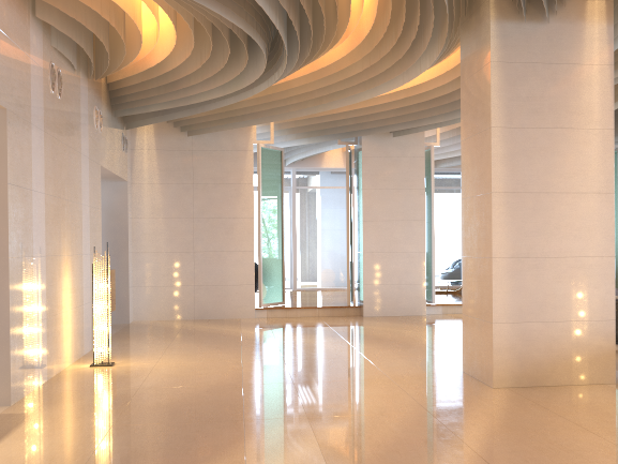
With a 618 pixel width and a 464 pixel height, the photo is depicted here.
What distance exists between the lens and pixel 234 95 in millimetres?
14157

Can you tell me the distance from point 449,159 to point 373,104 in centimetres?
849

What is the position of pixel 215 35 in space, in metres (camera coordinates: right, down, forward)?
(-1.20, -2.57, 12.76)

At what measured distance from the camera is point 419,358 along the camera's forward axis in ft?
37.7

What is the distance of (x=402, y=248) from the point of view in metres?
18.6

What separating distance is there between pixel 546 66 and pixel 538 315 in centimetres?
240

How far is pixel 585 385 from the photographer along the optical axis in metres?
8.97

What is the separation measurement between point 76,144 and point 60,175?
1.23 meters

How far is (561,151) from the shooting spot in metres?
9.03

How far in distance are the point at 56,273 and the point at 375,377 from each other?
374 centimetres

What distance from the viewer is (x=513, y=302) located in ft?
29.4

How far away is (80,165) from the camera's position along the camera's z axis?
1264cm

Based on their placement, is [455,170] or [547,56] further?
[455,170]

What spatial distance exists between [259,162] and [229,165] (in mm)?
576

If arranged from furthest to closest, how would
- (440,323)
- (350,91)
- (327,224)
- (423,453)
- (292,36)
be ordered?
1. (327,224)
2. (440,323)
3. (350,91)
4. (292,36)
5. (423,453)

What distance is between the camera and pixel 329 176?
2622 centimetres

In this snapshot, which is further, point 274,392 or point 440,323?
point 440,323

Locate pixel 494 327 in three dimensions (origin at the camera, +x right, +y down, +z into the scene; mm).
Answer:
(1769, 912, 8945)

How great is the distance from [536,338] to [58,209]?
18.1 feet

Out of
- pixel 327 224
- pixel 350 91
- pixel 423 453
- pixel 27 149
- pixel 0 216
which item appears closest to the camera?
pixel 423 453

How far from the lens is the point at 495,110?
898cm

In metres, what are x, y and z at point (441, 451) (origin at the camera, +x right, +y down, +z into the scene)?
(0.88, 1.46, 6.23)

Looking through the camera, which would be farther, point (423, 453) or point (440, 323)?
point (440, 323)
